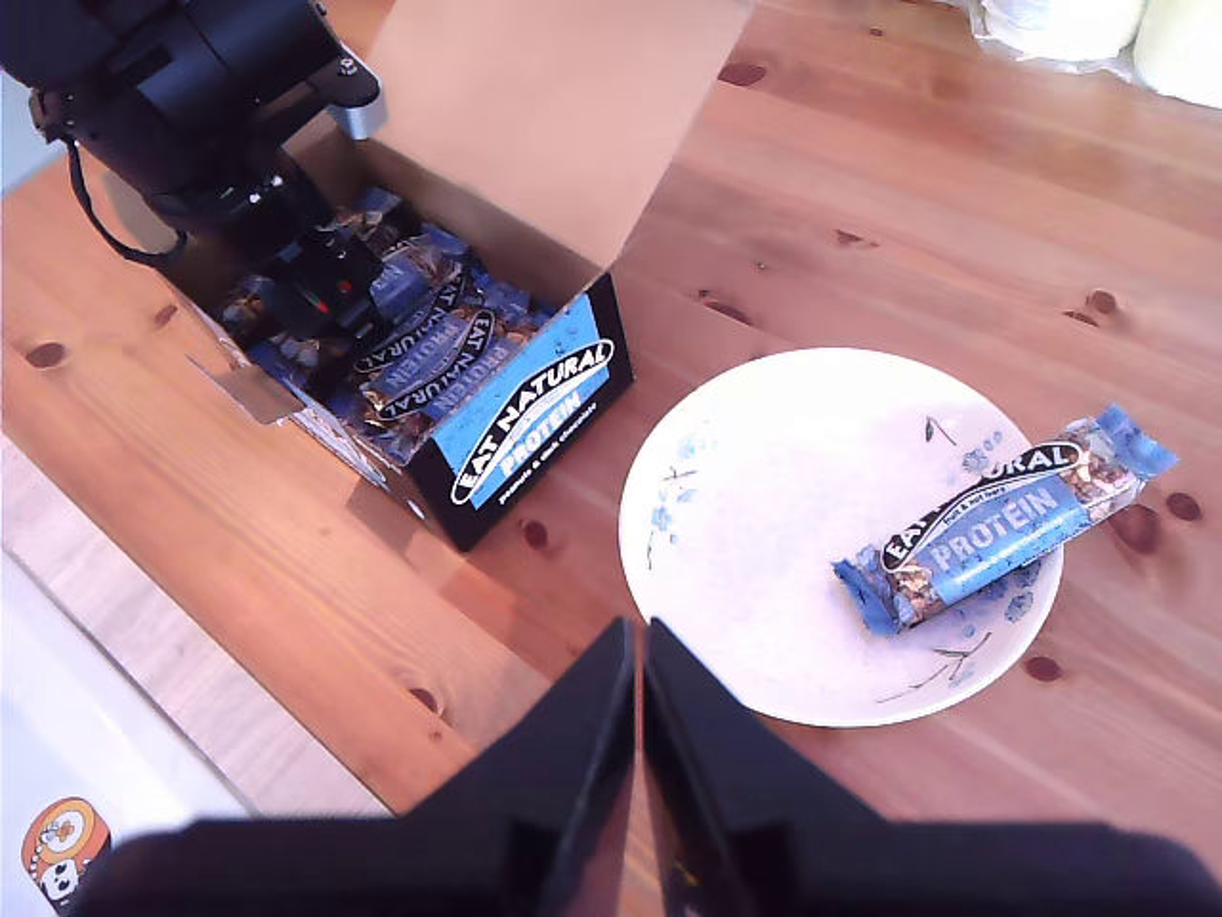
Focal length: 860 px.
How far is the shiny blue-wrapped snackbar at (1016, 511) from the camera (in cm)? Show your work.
True span ~ 13.6 cm
Endpoints: (855, 604), (1149, 436)
Span in pixels = sqrt((1149 - 855)**2 + (604 - 436)**2) = 339 px
Depth = focal length * true span / span in pixels = 860 * 13.6 / 339 = 34.5 cm
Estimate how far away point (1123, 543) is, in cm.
40.1
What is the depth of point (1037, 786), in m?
0.351
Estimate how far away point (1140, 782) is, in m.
0.345
